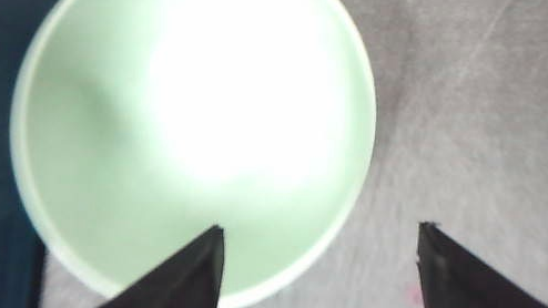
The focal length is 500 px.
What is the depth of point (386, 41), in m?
0.23
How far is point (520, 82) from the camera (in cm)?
22.0
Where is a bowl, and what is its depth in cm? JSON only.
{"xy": [193, 115], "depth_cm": 24.1}
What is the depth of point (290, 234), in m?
0.20
